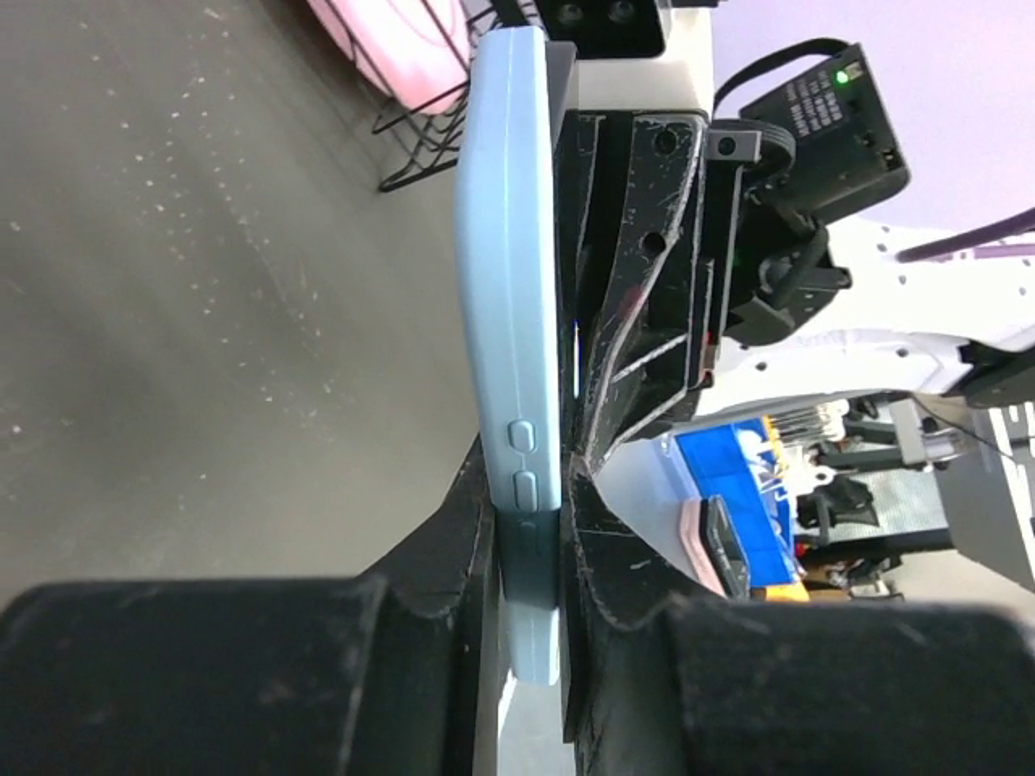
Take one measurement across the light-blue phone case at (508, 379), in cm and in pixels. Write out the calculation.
Physical size ~ 10.9 cm
Endpoints: (502, 30), (513, 655)
Size in pixels = sqrt((513 - 502)**2 + (655 - 30)**2) = 625 px
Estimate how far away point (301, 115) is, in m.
0.394
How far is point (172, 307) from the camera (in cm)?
28.7
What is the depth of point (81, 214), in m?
0.261
